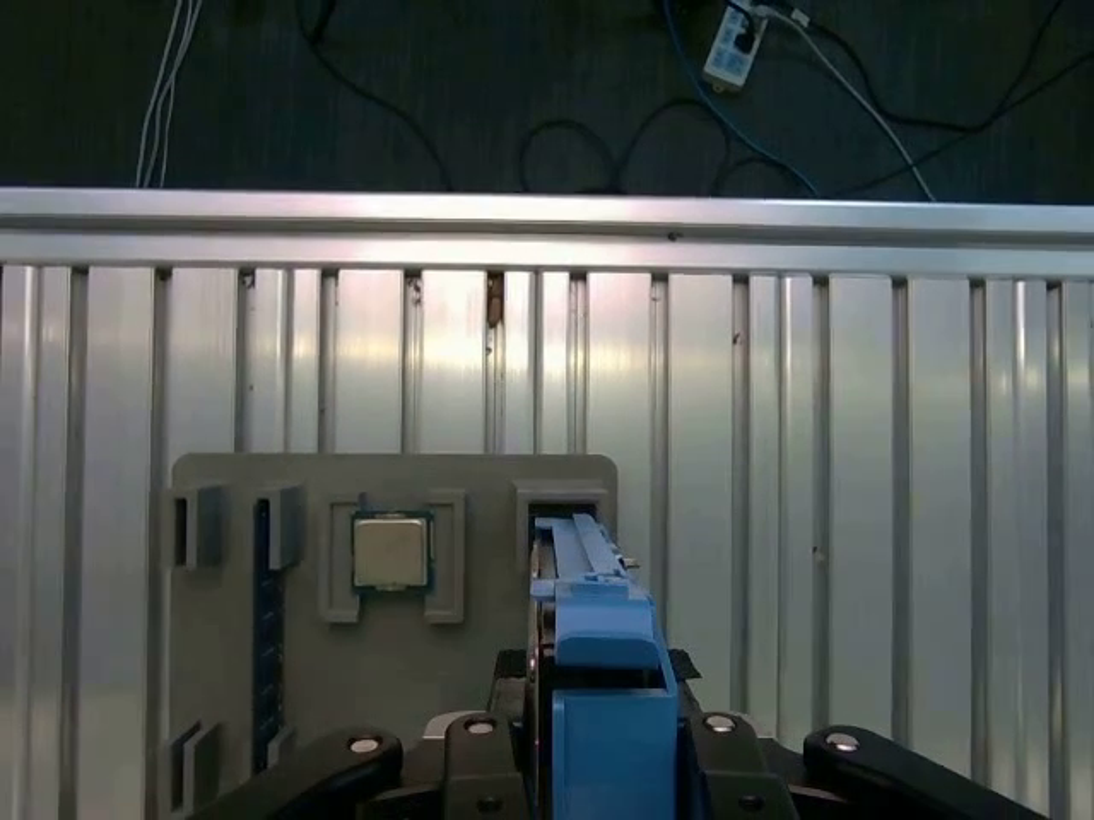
The processor chip — how wide is it in reality?
about 3.3 cm

distance from camera to the disk?
about 12.2 cm

